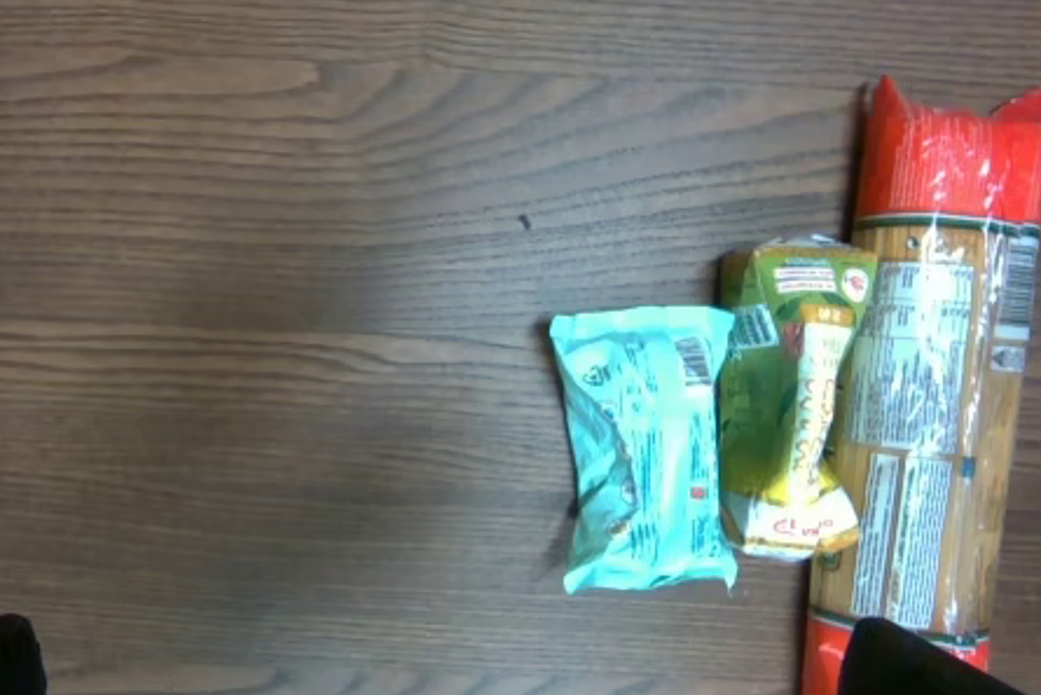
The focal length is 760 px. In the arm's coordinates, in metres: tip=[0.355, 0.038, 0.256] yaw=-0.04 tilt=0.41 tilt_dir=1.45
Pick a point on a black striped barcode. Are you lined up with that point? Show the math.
Black striped barcode: pixel (1016, 314)
Spot straight below the gripper: (407, 433)
Error right in the picture: about 0.264 m
Error up in the picture: about 0.058 m
Picture right, in the arm's axes = (cos(yaw), sin(yaw)) = (cos(-0.04), sin(-0.04)) = (0.999, -0.040)
Picture up, in the arm's axes = (-sin(yaw), cos(yaw)) = (0.040, 0.999)
Move = error right * picture right + error up * picture up = 0.264 * (0.999, -0.040) + 0.058 * (0.040, 0.999) = (0.266, 0.047) m
Target = tip + move = (0.355, 0.038) + (0.266, 0.047) = (0.621, 0.085) m
Length of the move = sqrt(0.266^2 + 0.047^2) = 0.270 m
Lined up (within 0.02 m)? 0.270 >= 0.02, so no
